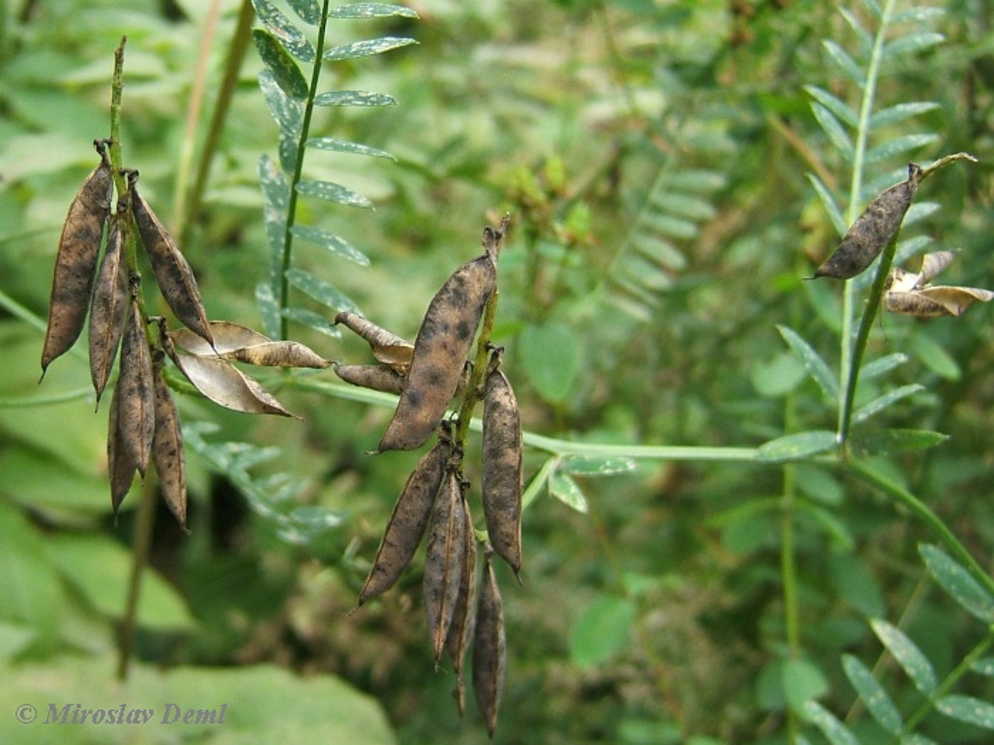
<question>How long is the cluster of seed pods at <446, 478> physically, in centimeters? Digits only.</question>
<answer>5.8</answer>
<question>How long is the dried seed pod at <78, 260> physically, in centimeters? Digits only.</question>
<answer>2.9</answer>
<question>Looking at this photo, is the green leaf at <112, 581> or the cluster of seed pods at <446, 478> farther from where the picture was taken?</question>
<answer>green leaf</answer>
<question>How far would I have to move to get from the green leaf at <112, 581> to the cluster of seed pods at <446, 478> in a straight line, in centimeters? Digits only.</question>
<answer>14.6</answer>
